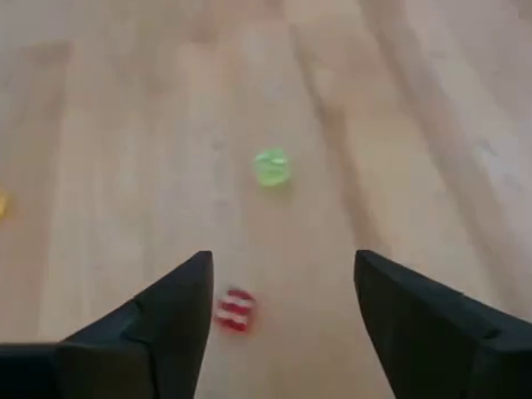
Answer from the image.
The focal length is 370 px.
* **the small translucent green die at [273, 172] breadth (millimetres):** 17
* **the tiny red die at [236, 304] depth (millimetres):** 151
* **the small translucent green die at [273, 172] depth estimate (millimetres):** 172
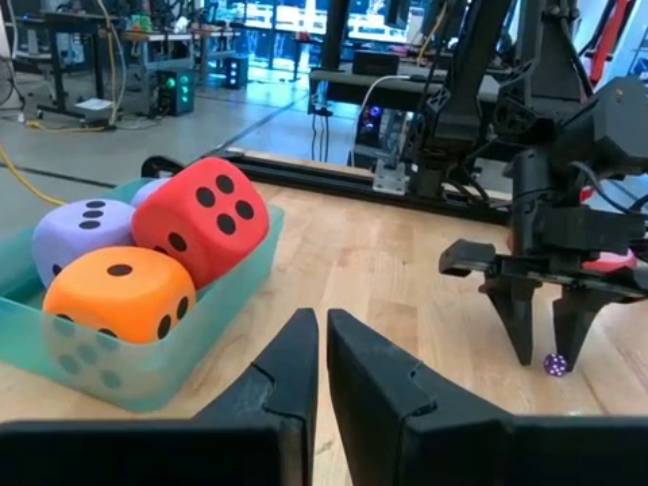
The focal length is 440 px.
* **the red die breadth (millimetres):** 88
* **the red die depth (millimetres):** 314
